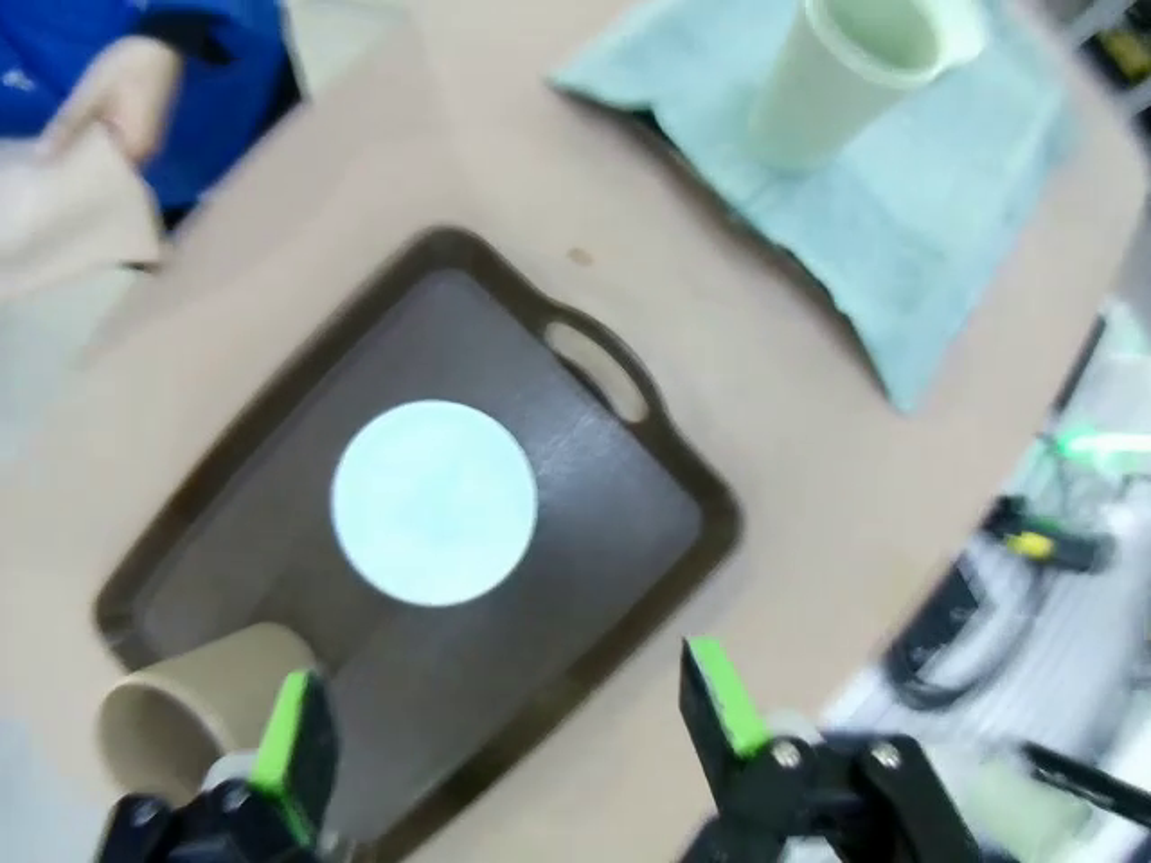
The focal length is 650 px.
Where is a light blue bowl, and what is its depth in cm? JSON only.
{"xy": [434, 502], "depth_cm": 36.1}
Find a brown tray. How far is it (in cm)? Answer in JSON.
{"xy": [639, 542], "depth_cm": 42.0}
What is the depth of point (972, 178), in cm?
42.2
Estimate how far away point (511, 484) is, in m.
0.362
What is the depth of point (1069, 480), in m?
0.591
